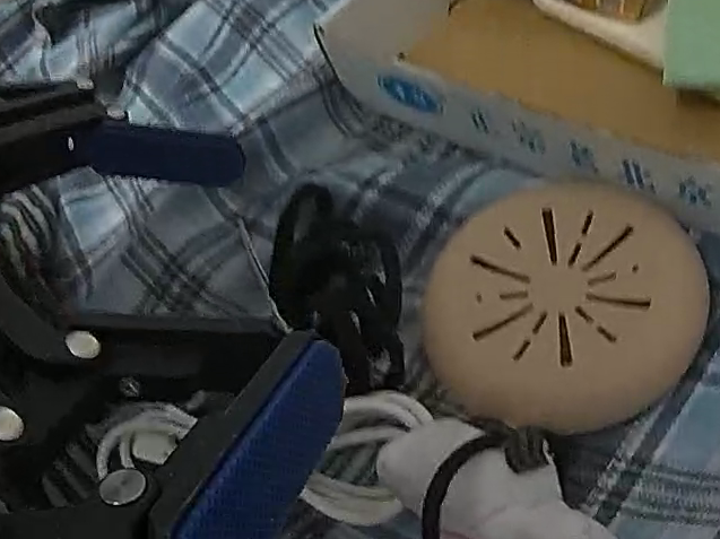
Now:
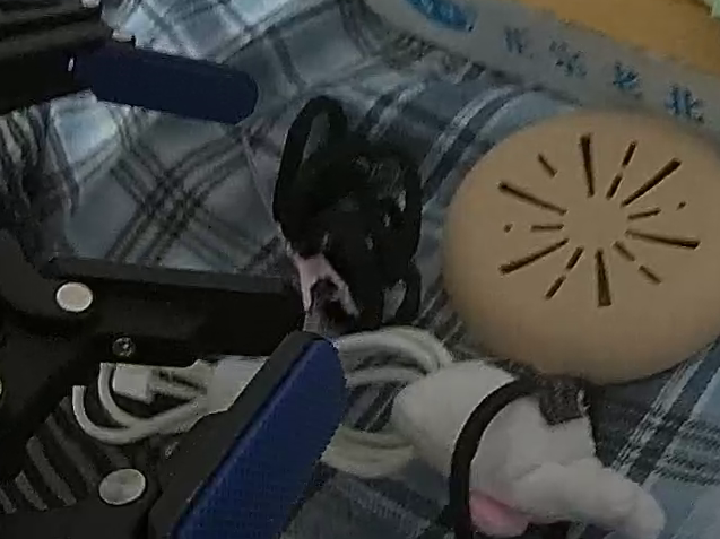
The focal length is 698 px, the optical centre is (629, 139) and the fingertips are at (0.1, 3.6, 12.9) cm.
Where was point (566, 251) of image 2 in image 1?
[532, 316]
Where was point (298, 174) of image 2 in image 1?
[290, 254]
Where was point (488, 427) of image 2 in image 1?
[457, 474]
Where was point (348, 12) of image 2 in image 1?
[330, 98]
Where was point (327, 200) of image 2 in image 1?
[316, 283]
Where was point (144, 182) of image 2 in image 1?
[151, 267]
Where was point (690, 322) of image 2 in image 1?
[645, 375]
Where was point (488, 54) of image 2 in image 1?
[459, 134]
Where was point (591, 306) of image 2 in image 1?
[555, 365]
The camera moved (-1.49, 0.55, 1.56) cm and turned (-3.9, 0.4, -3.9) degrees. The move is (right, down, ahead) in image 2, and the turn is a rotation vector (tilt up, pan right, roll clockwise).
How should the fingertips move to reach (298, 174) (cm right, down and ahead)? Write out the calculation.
Same point in image 1: (290, 254)
Lens distortion: too large to triangulate
Depth by eye ≈ 16.3 cm
Right of the camera ≈ -8.4 cm
Down from the camera ≈ 0.9 cm
Offset = (right, down, depth) − fingertips = (-8.4, 0.9, 16.3) − (0.1, 3.6, 12.9) = (-8.5, -2.7, 3.4) cm
Between the fingers? no
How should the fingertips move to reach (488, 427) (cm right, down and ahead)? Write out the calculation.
Same point in image 1: (457, 474)
Lens distortion: too large to triangulate
Depth by eye ≈ 11.4 cm
Right of the camera ≈ -2.5 cm
Down from the camera ≈ 5.1 cm
Offset = (right, down, depth) − fingertips = (-2.5, 5.1, 11.4) − (0.1, 3.6, 12.9) = (-2.6, 1.5, -1.5) cm
Between the fingers? maybe
